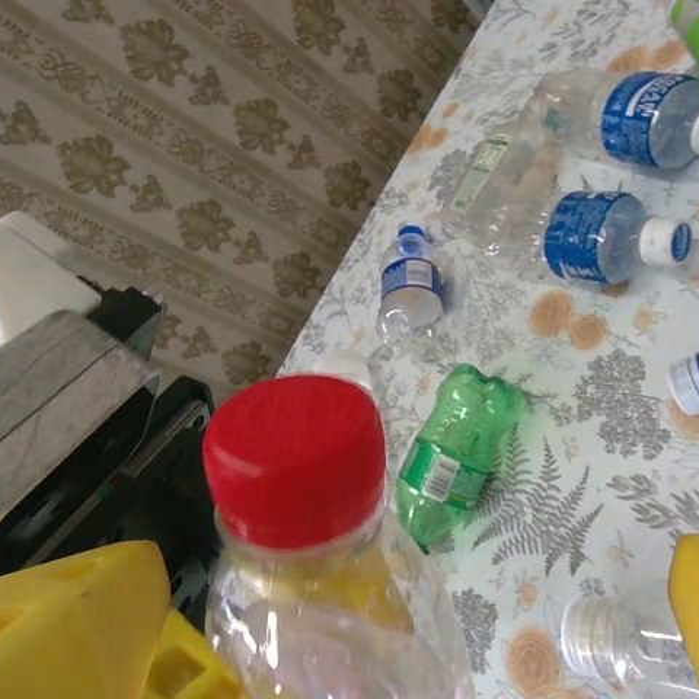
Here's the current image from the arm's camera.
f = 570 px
**Question:** Forward distance along the gripper's pointing direction, fingertips to the green bottle at 444,474?
(A) 0.260 m
(B) 0.551 m
**Answer:** A

**Question:** Guess how far the blue-labelled bottle at 656,120 is from the lens.
(A) 0.180 m
(B) 0.085 m
(C) 0.379 m
(D) 0.040 m
**Answer:** C

**Question:** Find the gripper displacement, left-right and up-down in the camera view, that aligns it with the blue-labelled bottle at 656,120.
(A) right 0.166 m, up 0.051 m
(B) right 0.166 m, down 0.051 m
(C) left 0.166 m, down 0.051 m
(D) left 0.166 m, up 0.051 m
**Answer:** A

**Question:** The green bottle at 444,474 is to the right of the end effector, true?
(A) No
(B) Yes
**Answer:** B

